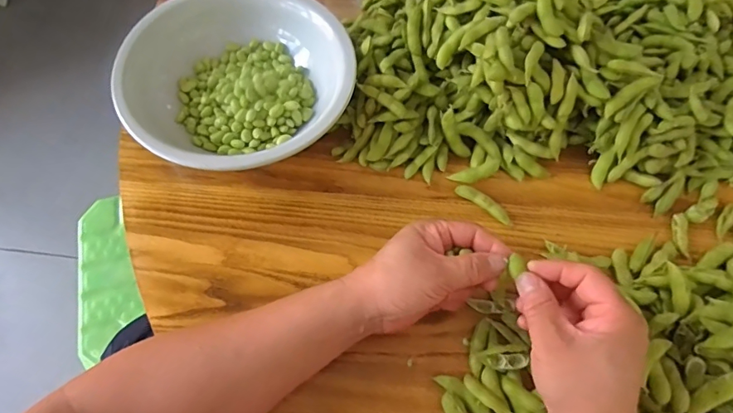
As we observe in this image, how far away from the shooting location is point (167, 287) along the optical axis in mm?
396

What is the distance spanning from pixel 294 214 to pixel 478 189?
17.8 centimetres

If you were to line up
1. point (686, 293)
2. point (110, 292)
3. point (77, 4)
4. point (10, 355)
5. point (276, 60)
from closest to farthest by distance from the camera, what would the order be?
point (686, 293) → point (276, 60) → point (110, 292) → point (10, 355) → point (77, 4)

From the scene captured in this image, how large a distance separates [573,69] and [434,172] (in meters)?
0.153

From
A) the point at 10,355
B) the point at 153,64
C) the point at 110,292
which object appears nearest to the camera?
the point at 153,64

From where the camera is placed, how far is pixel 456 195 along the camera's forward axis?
45.0 centimetres

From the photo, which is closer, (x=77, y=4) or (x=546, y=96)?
(x=546, y=96)

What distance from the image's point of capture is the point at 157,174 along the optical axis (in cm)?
44.6

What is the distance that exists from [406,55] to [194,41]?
220 millimetres

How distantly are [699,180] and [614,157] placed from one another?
90 mm

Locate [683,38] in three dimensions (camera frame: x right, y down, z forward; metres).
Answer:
(0.323, -0.172, 0.504)

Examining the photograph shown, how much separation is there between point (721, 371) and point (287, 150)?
0.366m

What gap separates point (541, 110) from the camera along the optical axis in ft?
1.436

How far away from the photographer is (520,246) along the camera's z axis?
43.7cm

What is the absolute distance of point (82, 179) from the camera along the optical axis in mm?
1451

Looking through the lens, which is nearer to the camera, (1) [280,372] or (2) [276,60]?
(1) [280,372]

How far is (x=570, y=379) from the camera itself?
298 millimetres

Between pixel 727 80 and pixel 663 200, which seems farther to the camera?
pixel 727 80

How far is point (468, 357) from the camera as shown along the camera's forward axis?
383 millimetres

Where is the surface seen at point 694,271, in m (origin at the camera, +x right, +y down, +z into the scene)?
(0.270, 0.054, 0.408)

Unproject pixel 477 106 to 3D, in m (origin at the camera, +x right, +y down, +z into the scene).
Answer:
(0.106, -0.097, 0.460)

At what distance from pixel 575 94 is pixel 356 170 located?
0.209 metres

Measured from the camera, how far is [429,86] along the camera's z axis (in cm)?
45.5
